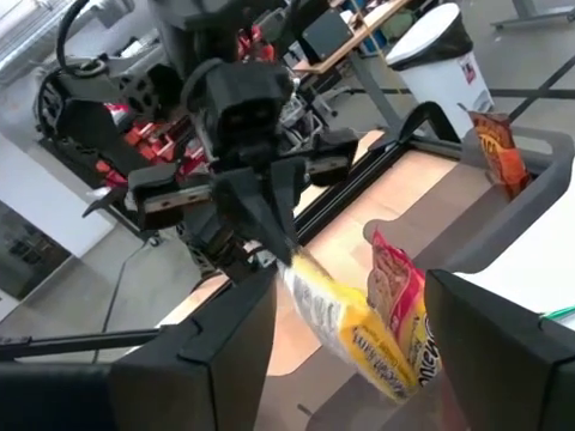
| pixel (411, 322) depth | 300 mm. |
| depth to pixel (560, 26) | 2347 mm. |
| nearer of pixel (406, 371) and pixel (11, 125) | Pixel (406, 371). |
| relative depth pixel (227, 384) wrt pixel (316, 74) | -2122 mm. |
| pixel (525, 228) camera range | 326 mm. |
